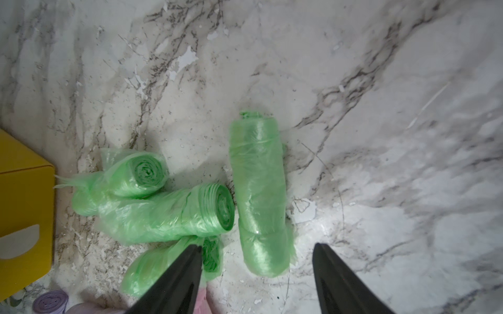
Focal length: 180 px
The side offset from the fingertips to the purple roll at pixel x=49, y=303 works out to 31.5 cm to the left.
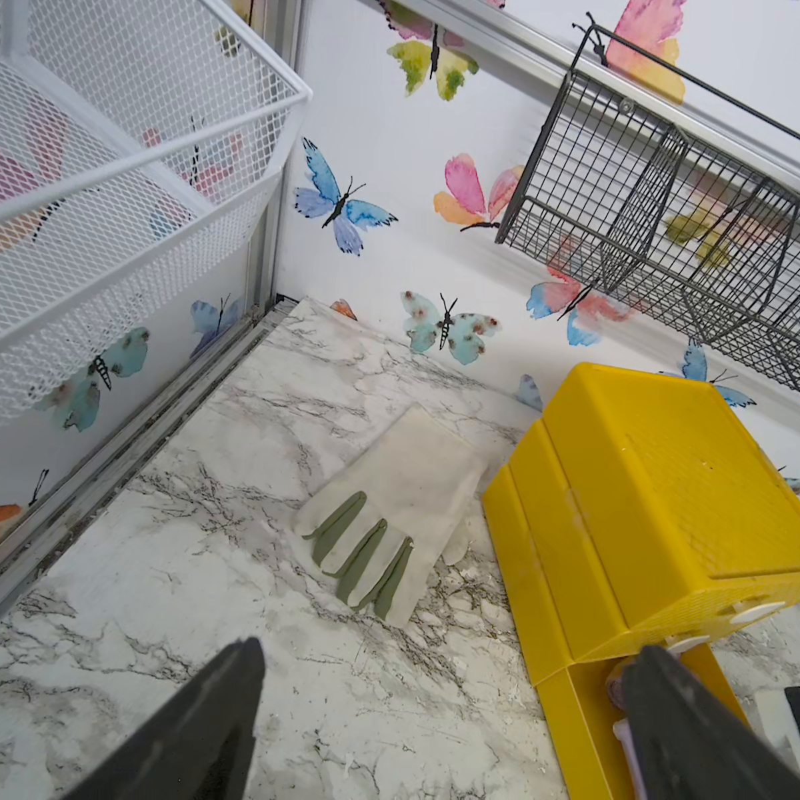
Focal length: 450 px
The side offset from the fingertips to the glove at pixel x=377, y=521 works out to 6.6 cm to the left.
